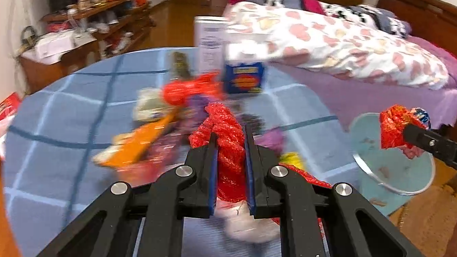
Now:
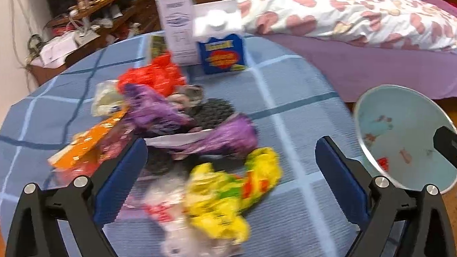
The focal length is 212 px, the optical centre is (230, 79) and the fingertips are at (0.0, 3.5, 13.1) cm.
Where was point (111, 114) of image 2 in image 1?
[154, 119]
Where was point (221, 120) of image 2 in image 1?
[255, 130]
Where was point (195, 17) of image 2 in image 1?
[229, 43]
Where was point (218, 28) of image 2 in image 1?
[248, 55]
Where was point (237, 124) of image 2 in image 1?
[275, 133]
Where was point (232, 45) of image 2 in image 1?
[256, 71]
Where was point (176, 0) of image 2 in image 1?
[214, 25]
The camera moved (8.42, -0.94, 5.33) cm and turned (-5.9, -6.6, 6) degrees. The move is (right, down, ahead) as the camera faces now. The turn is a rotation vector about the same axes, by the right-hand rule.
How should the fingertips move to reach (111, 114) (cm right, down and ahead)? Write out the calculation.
Same point in image 1: (154, 119)
Lens distortion: too large to triangulate
Depth by eye ~ 24.0 cm
Right of the camera ~ -15.5 cm
Down from the camera ~ 4.5 cm
From the fingertips = (right, down, depth) - fingertips = (-15.5, 4.5, 24.0) - (0.0, 3.5, 13.1) = (-15.5, 1.0, 10.9) cm
Between the fingers? no
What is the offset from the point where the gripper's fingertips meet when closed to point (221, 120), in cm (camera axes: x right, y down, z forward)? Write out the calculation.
Same point in image 1: (255, 130)
Lens distortion: small
Without the rotation = (255, 130) rotated by (5.9, 6.6, -6) degrees = (284, 104)
Shift in x = 284 - 221 = 63 px
Pixels from centre = 284 - 230 = 54 px
Depth = (focal length * move right - pixels from centre * move ahead) / shift = (212 * 8.42 - 54 * 5.33) / 63 = (1785.04 - 287.82) / 63 = 1497.22 / 63 = 23.8 cm
Right of the camera = (x - centre x) * depth / focal length = (221 - 230) * 23.8 / 212 = -1.0 cm
Down from the camera = (y - centre y) * depth / focal length = (120 - 79) * 23.8 / 212 = 4.6 cm
From the fingertips = (right, down, depth) - fingertips = (-1.0, 4.6, 23.8) - (0.0, 3.5, 13.1) = (-1.0, 1.1, 10.7) cm
Between the fingers? no
